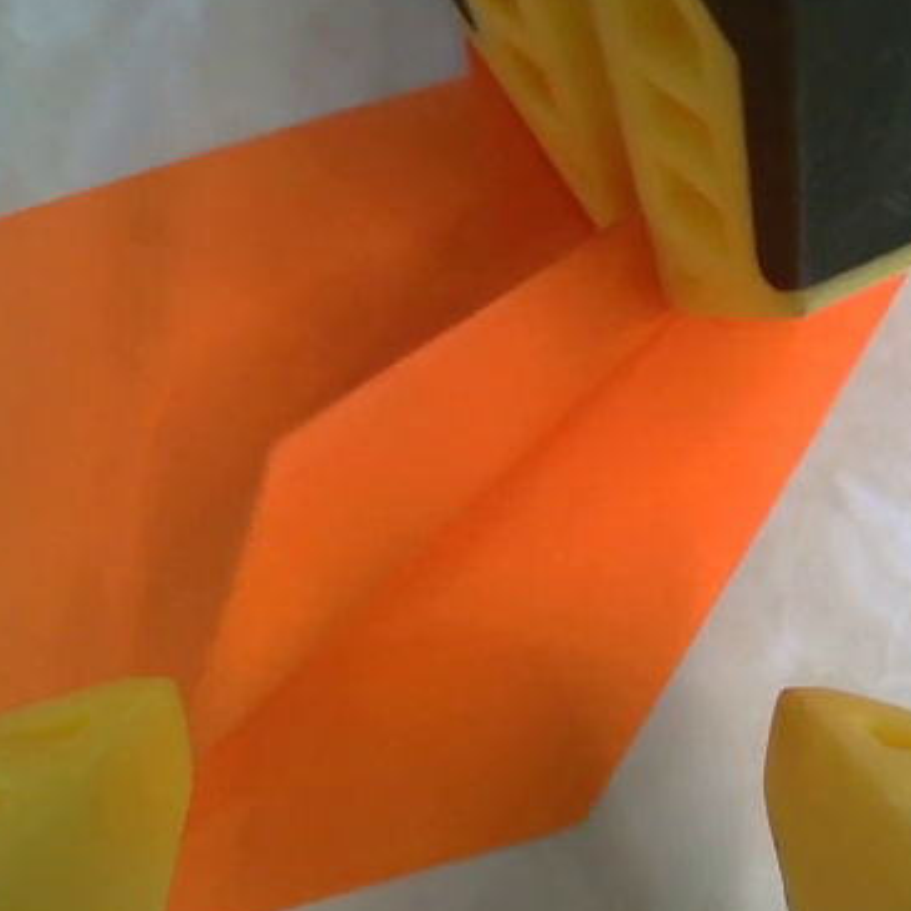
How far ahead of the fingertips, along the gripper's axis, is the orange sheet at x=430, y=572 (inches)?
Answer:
1.3 in.
